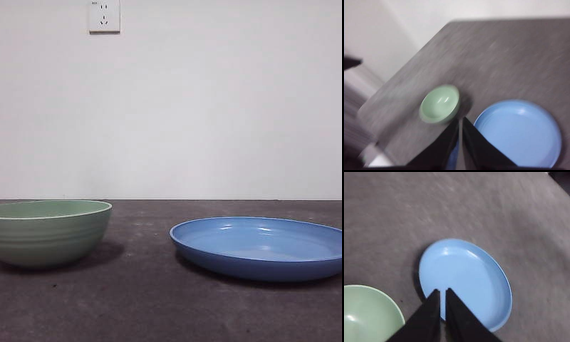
How far are the fingers' ends from the plate at (464, 281), in centimetres?
39.8 centimeters.

Could you tell me how far to the left or right the bowl at (347, 326) is from the fingers, in centimetres?
Left: 14.2 centimeters.

What's the depth to the bowl at (347, 326), in centimetres?
37.4 centimeters.

